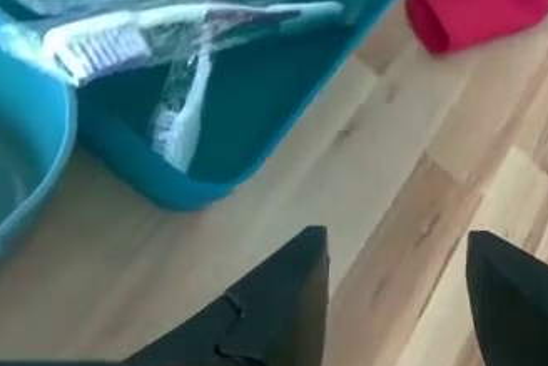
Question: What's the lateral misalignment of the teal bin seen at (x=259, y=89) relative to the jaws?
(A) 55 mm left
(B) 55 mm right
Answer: (A)

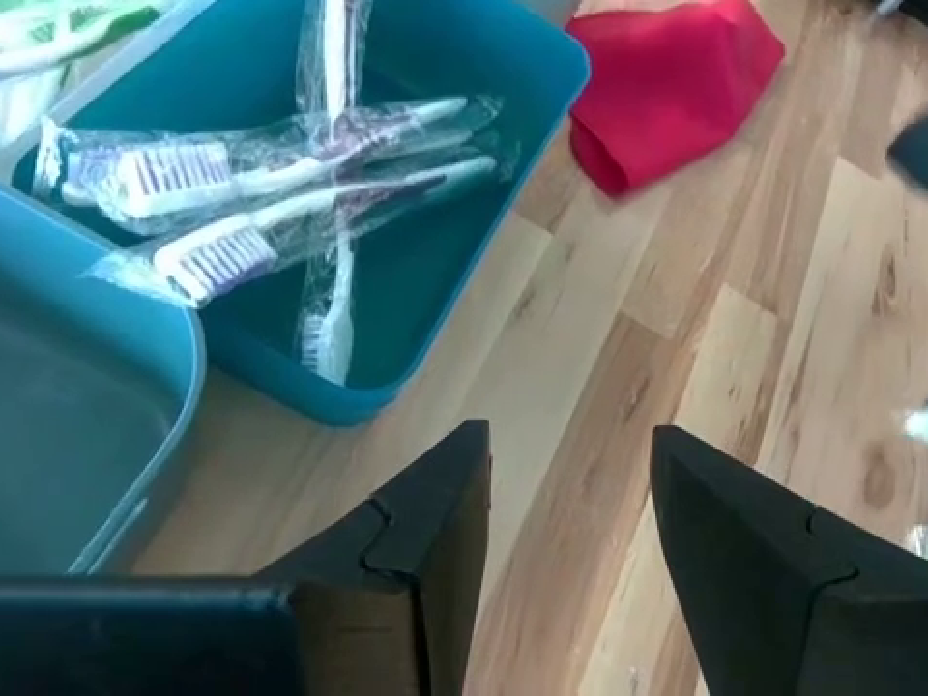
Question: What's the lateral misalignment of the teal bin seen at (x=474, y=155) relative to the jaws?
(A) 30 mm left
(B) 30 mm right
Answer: (A)

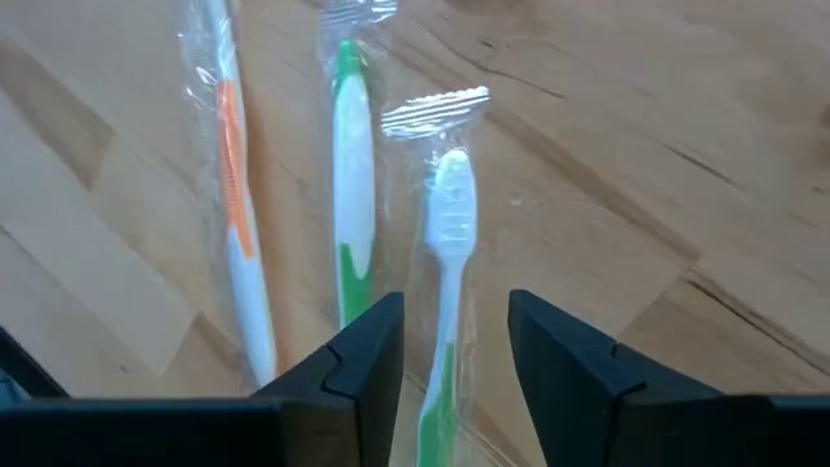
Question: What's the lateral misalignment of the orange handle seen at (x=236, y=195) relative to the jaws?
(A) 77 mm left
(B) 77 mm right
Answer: (A)

